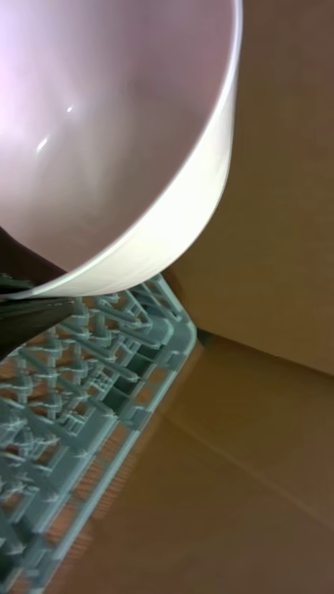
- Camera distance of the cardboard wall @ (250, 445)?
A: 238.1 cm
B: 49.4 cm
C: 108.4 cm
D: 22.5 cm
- B
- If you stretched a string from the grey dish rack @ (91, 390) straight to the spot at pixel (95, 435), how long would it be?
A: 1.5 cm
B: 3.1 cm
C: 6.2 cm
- C
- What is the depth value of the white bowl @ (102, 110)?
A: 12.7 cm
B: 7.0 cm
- A
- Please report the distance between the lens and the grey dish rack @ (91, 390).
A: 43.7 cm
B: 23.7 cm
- A
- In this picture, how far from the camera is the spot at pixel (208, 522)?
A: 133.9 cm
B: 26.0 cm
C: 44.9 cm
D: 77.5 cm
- C
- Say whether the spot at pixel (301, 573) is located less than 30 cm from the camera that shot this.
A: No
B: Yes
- A
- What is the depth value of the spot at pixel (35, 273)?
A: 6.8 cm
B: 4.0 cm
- A
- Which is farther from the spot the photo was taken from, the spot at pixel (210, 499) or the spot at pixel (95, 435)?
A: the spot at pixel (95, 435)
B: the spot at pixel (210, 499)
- B
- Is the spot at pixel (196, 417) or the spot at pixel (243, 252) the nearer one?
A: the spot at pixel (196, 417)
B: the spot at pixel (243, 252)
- B
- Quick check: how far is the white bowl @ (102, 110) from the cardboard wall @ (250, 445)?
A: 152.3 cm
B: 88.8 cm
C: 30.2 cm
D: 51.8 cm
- D
